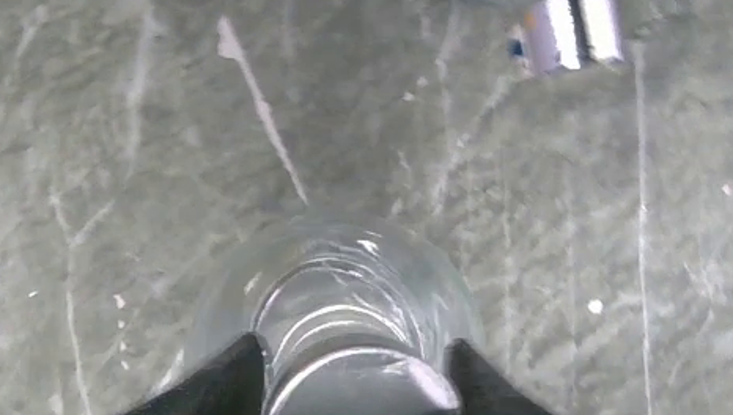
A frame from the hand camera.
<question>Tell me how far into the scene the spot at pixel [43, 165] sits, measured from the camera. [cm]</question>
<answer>32.7</answer>
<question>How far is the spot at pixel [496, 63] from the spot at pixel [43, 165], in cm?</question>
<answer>22.8</answer>
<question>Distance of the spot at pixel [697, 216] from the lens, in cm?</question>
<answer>35.9</answer>
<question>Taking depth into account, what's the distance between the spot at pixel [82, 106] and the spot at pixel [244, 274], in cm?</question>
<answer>11.1</answer>
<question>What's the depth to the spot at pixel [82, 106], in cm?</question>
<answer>33.2</answer>
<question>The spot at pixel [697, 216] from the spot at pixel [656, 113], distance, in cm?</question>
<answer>5.9</answer>
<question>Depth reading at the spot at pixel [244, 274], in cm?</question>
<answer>32.9</answer>
